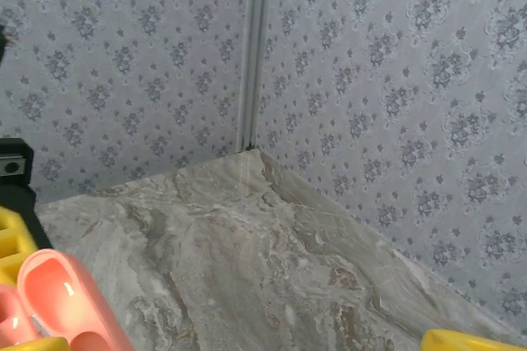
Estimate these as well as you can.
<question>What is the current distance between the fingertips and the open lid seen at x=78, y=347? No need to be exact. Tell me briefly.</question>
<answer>5 cm, roughly.</answer>
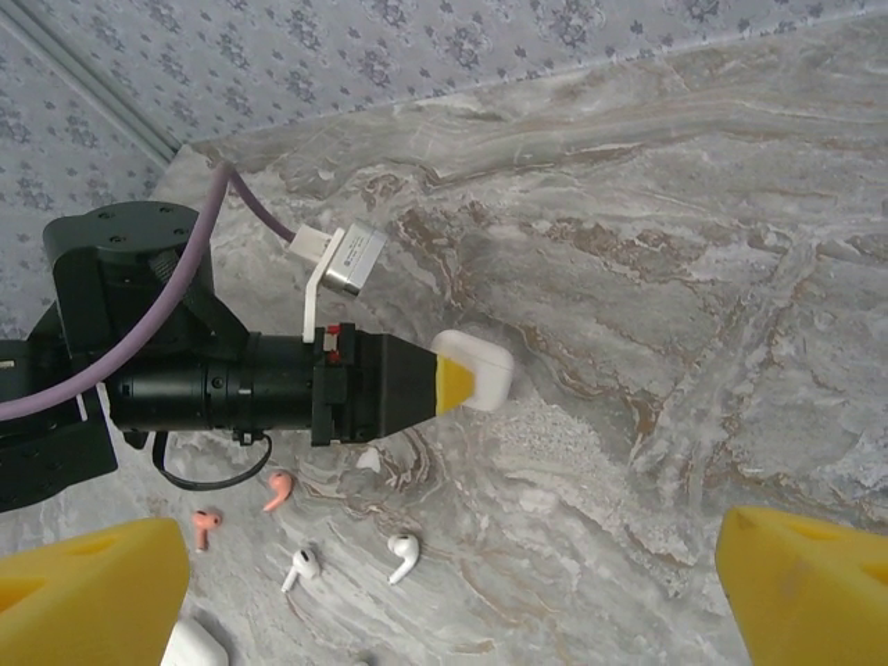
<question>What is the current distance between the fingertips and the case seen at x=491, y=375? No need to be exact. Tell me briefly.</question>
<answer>26 cm, roughly.</answer>
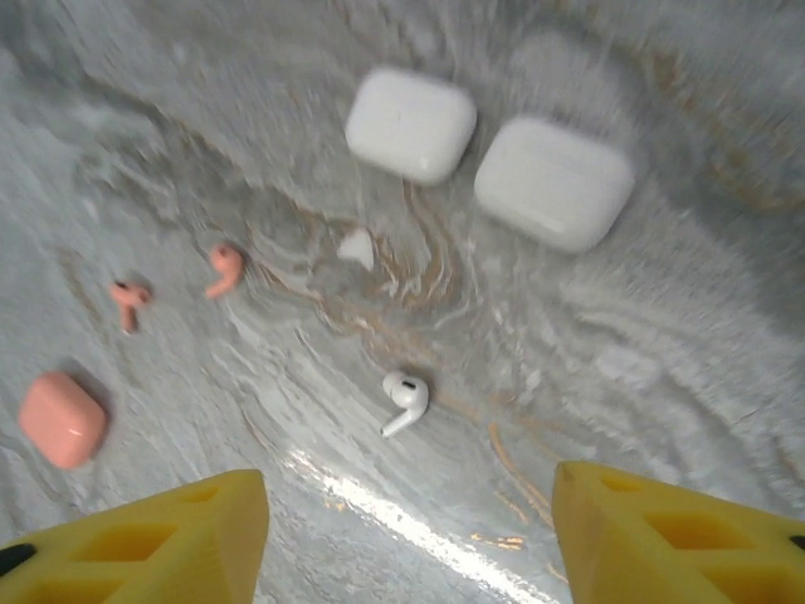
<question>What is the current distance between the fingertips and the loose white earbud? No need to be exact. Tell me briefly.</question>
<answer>12 cm, roughly.</answer>
